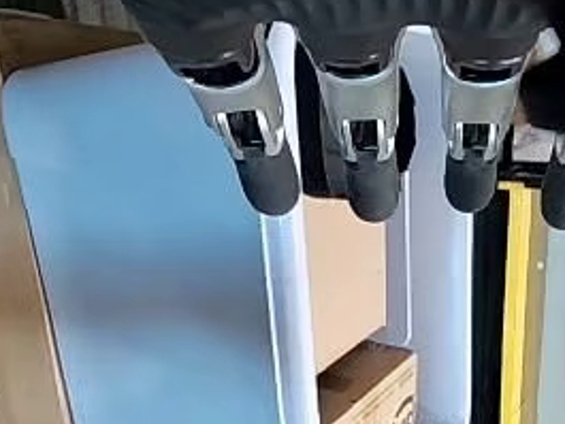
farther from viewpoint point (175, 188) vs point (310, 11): Point (175, 188).
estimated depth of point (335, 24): 9.8 cm.
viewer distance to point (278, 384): 41.7 cm.
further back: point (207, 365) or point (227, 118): Point (207, 365).
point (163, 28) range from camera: 10.7 cm.
